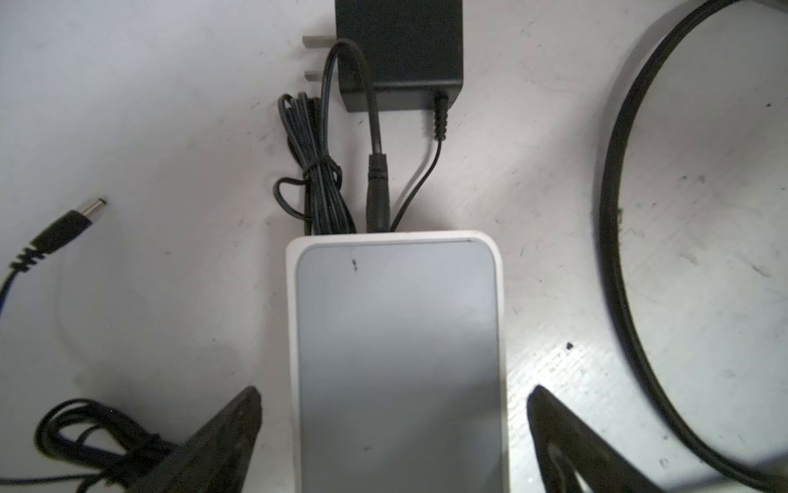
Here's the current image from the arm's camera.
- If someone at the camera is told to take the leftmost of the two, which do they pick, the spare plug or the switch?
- the spare plug
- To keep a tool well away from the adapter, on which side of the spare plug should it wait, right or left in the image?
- left
